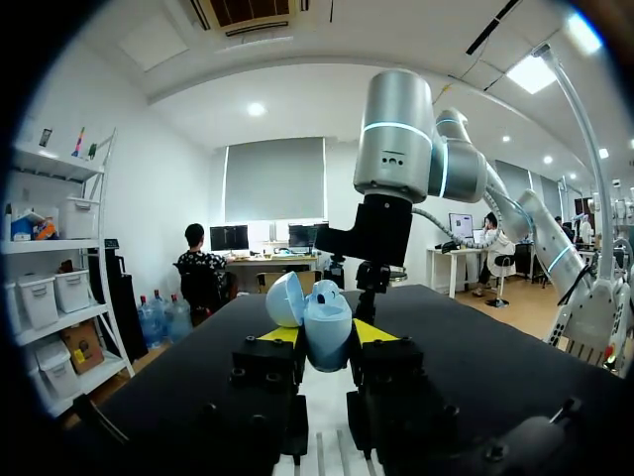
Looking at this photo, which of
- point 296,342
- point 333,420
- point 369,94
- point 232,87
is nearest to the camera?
point 296,342

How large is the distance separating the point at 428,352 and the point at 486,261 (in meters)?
2.752

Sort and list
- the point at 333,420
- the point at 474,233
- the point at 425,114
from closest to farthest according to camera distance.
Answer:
the point at 333,420 < the point at 425,114 < the point at 474,233

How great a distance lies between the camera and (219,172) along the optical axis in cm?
281.0

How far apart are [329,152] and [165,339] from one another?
3.150 metres

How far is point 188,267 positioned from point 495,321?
2.144 meters

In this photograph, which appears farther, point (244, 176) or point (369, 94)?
point (244, 176)

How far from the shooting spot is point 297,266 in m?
2.409

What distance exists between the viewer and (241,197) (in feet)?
9.284

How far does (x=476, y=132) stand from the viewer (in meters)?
2.217

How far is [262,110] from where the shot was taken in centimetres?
202.0

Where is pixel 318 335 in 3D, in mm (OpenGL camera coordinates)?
(-4, -47, -98)

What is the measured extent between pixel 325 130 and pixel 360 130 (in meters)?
0.500

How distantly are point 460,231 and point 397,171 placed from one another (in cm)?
289.9

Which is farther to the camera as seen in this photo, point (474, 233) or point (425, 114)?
point (474, 233)

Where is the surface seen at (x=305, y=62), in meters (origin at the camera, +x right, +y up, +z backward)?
(-0.185, 1.546, -1.305)

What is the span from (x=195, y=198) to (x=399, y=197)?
3006mm

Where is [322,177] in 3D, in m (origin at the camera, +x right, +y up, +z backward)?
(-0.065, 0.933, -2.904)

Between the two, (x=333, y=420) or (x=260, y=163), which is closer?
(x=333, y=420)

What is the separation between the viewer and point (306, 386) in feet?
0.718

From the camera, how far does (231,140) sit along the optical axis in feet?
8.624

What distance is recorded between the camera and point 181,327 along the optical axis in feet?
4.679

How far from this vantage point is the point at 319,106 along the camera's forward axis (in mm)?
2062
